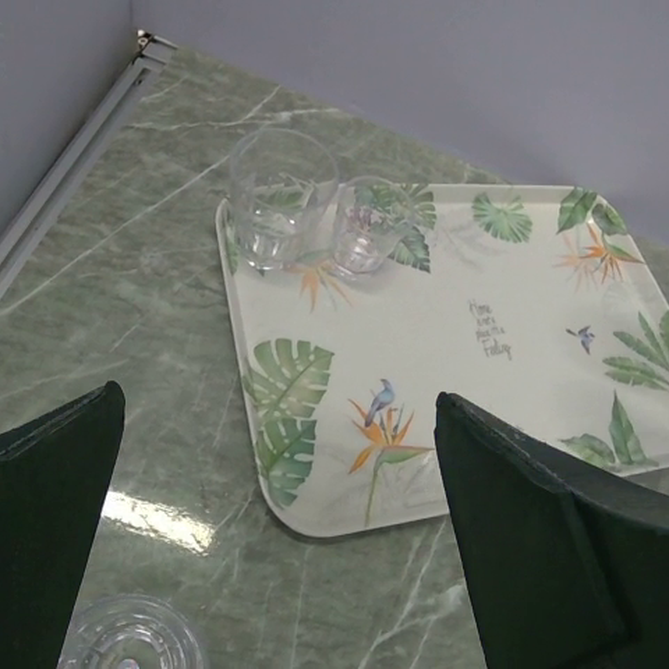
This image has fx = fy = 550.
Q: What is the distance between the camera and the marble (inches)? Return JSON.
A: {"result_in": 17.0}
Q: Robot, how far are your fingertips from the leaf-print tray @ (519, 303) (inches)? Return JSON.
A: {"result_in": 17.0}
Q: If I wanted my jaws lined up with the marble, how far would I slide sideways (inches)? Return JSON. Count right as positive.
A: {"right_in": -5.6}
